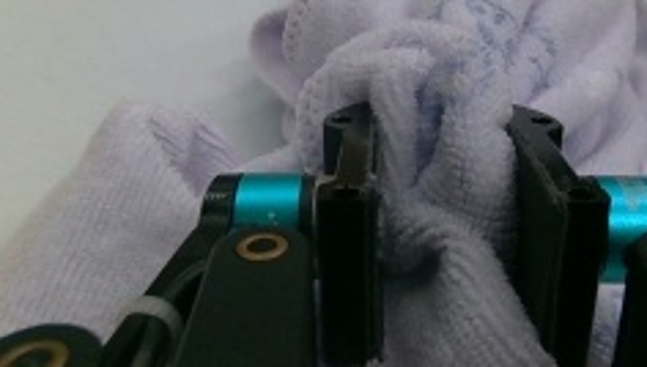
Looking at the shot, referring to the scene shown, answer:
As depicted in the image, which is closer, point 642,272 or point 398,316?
point 642,272

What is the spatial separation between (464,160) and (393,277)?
0.02m

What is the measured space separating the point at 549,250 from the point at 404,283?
24 millimetres

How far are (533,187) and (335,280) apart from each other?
0.03m

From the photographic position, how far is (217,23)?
8.46 inches

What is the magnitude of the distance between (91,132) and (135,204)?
8.3 centimetres

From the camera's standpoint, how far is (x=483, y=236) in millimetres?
90

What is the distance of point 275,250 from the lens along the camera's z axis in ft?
0.23

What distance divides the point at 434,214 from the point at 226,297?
40 mm

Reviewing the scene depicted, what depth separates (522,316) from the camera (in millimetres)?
83

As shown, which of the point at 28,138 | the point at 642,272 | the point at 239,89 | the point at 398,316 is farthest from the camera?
the point at 239,89

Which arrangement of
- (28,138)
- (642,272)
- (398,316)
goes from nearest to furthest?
(642,272)
(398,316)
(28,138)

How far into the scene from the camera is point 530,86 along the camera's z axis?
132 millimetres

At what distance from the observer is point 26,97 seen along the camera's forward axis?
18.3 cm

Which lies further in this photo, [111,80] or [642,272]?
[111,80]

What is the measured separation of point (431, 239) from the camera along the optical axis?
0.09 m

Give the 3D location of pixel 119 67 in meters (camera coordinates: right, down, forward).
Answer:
(-0.066, -0.038, 0.195)

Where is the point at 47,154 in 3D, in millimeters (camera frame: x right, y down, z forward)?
(-76, -8, 172)

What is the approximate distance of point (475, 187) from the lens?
0.294 ft

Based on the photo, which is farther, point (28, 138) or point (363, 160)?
point (28, 138)

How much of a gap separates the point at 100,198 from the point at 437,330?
0.196 feet

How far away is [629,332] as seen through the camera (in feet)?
0.23

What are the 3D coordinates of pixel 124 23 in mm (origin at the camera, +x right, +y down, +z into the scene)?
(-69, -56, 208)
